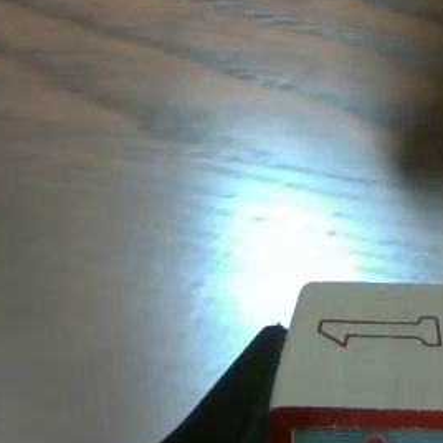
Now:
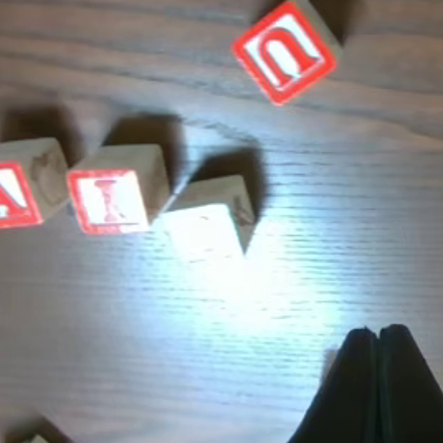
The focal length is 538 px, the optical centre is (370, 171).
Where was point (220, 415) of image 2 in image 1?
out of view
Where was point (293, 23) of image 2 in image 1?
out of view
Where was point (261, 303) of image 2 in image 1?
out of view
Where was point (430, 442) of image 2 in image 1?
on the gripper
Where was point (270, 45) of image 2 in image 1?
out of view
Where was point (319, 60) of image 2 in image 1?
out of view
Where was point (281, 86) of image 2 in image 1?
out of view
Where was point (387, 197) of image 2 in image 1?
out of view
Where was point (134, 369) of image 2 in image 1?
out of view
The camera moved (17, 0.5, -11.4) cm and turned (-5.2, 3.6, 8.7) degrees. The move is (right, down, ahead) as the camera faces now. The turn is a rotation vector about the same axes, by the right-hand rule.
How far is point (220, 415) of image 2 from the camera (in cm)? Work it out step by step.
Match in image 1: out of view, so can't triangulate
Estimated depth ≈ 31.8 cm
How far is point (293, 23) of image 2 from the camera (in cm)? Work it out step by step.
Match in image 1: out of view, so can't triangulate
Estimated depth ≈ 19.8 cm
